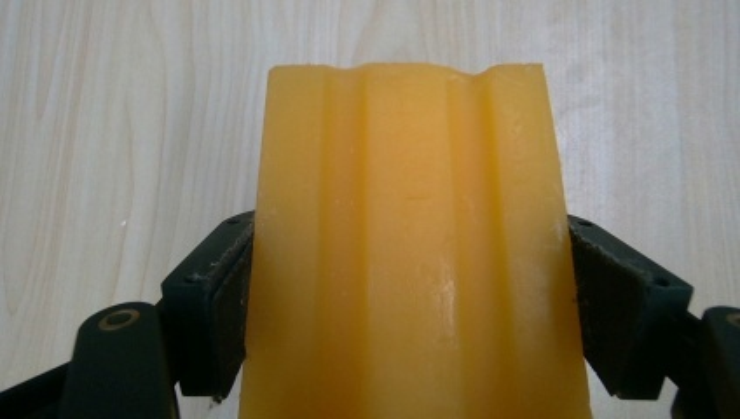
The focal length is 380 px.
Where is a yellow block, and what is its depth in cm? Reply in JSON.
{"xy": [412, 318], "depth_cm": 7.4}
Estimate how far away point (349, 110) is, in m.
0.085
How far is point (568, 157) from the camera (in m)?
0.174
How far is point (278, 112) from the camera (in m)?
0.086
